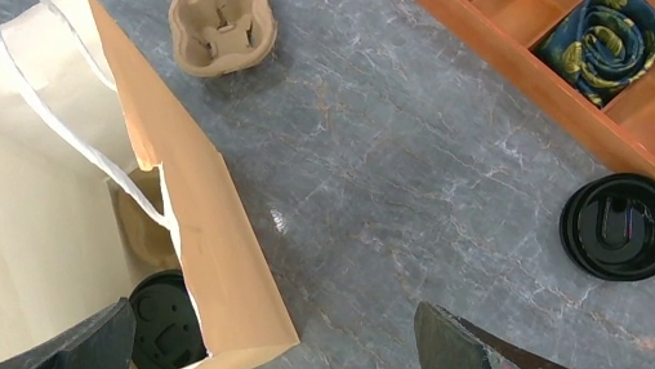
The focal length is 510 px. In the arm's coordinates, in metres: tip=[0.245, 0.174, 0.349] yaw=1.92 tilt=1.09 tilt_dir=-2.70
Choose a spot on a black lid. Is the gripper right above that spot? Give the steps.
Black lid: at (622, 222)
Spot straight below the gripper: (335, 344)
Error right in the picture ≈ 0.250 m
Error up in the picture ≈ 0.098 m
Picture right, in the arm's axes = (cos(yaw), sin(yaw)) = (cos(1.92), sin(1.92)) = (-0.342, 0.940)
Picture up, in the arm's axes = (-sin(yaw), cos(yaw)) = (-0.940, -0.342)
Move = error right × picture right + error up × picture up = 0.250 × (-0.342, 0.940) + 0.098 × (-0.940, -0.342) = (-0.178, 0.201) m
Target = tip + move = (0.245, 0.174) + (-0.178, 0.201) = (0.067, 0.375) m
Length of the move = √((-0.178)² + 0.201²) = 0.268 m
Lined up (within 0.02 m)? 0.268 ≥ 0.02, so no
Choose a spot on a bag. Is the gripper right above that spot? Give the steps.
Bag: at (38, 257)
Spot straight below the gripper: (335, 344)
Error right in the picture ≈ -0.184 m
Error up in the picture ≈ 0.053 m
Picture right, in the arm's axes = (cos(yaw), sin(yaw)) = (cos(1.92), sin(1.92)) = (-0.342, 0.940)
Picture up, in the arm's axes = (-sin(yaw), cos(yaw)) = (-0.940, -0.342)
Move = error right × picture right + error up × picture up = -0.184 × (-0.342, 0.940) + 0.053 × (-0.940, -0.342) = (0.013, -0.191) m
Target = tip + move = (0.245, 0.174) + (0.013, -0.191) = (0.258, -0.017) m
Length of the move = √(0.013² + (-0.191)²) = 0.191 m
Lined up (within 0.02 m)? 0.191 ≥ 0.02, so no
